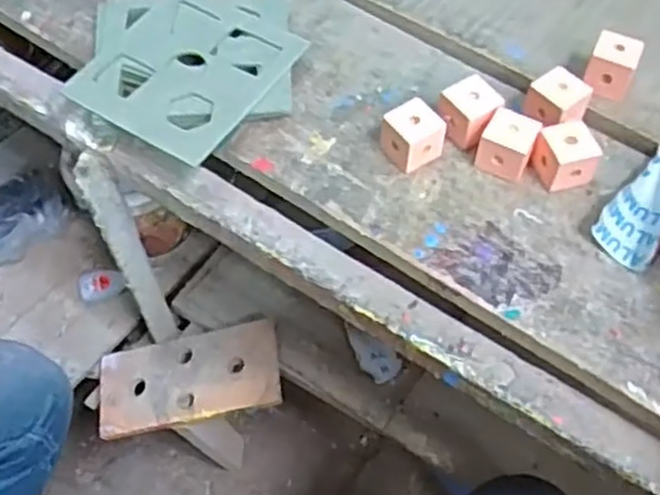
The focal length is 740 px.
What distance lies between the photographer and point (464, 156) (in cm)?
51.5

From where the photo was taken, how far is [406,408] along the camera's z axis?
72.7cm

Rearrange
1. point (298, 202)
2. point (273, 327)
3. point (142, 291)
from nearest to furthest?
point (298, 202) → point (142, 291) → point (273, 327)

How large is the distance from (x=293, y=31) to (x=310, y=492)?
26.38 inches

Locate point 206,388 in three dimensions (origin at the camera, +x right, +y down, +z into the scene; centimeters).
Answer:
(-12.7, 14.5, 75.7)

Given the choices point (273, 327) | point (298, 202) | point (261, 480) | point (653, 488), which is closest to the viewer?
point (653, 488)

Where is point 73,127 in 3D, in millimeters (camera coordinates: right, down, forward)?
(-189, -88, 557)

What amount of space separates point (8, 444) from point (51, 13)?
1.129ft

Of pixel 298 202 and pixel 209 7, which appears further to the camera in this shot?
pixel 209 7

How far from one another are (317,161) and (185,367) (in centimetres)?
34.7

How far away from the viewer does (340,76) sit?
0.561 m

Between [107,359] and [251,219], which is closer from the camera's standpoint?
[251,219]

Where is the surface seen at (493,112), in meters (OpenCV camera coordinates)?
(0.110, -0.090, 0.498)

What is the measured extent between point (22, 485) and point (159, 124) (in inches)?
13.29

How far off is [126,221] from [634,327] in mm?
416

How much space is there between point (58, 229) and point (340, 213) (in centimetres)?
50.6

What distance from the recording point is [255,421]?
1.074m

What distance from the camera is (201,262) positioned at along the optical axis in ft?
2.797

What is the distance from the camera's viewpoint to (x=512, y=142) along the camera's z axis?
0.485 metres

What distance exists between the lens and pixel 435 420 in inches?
28.33

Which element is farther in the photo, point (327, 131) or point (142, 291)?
point (142, 291)

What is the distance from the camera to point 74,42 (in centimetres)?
58.1

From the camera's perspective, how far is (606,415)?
435 mm
